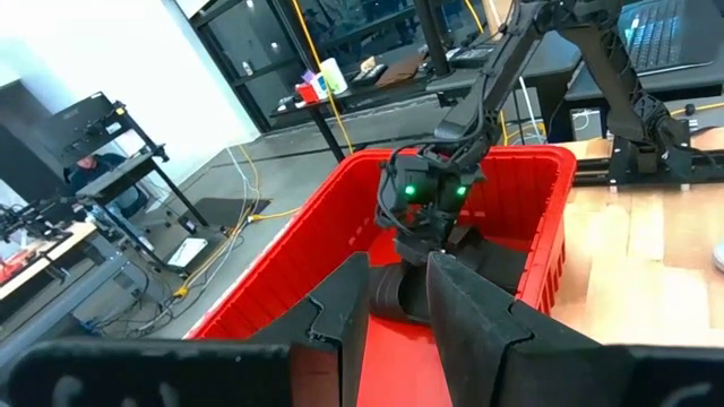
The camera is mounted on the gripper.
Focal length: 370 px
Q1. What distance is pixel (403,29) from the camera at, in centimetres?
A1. About 366.3 centimetres

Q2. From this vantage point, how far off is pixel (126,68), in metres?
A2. About 4.135 metres

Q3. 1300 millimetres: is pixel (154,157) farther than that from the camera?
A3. Yes

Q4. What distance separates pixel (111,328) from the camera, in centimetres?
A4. About 262.8 centimetres

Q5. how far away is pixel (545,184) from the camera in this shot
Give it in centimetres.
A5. About 60.9 centimetres

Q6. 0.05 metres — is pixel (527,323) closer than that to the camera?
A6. No

